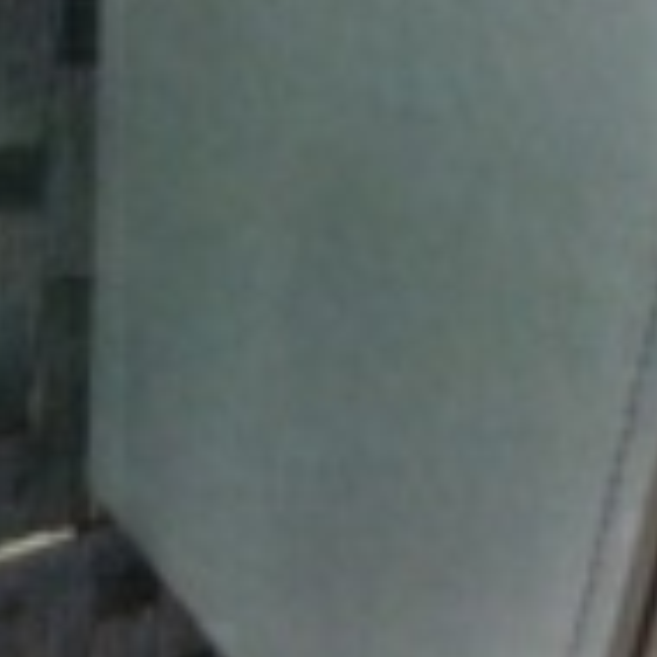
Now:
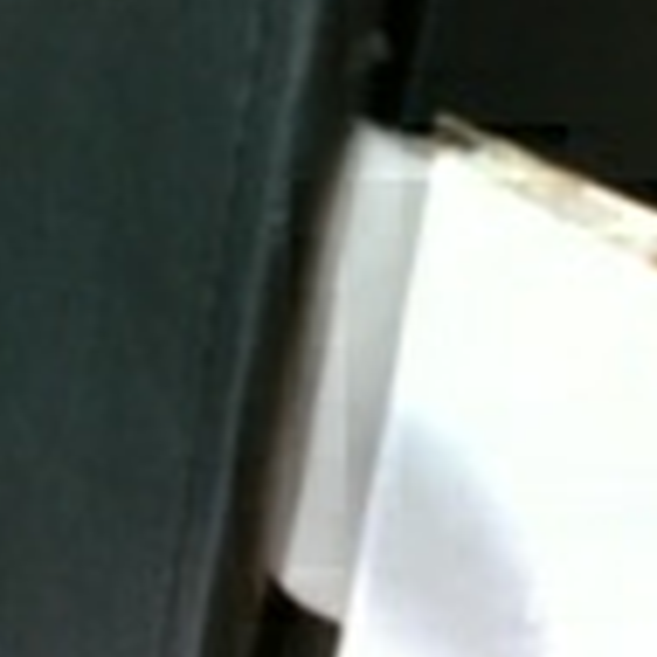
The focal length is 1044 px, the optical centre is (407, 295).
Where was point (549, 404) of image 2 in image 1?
out of view
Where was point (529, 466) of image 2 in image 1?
out of view
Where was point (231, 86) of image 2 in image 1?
out of view
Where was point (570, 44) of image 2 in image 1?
out of view
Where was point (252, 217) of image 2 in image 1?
out of view
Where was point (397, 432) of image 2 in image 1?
out of view
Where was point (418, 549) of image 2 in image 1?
out of view
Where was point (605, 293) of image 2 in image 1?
out of view
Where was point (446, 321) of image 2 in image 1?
out of view
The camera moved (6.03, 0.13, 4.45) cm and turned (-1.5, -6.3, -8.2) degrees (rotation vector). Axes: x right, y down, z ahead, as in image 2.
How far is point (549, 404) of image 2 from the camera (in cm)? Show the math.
In image 1: out of view, so can't triangulate
Depth by eye: about 6.1 cm
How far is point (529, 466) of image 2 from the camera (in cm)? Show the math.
In image 1: out of view, so can't triangulate
Depth by eye: about 6.3 cm
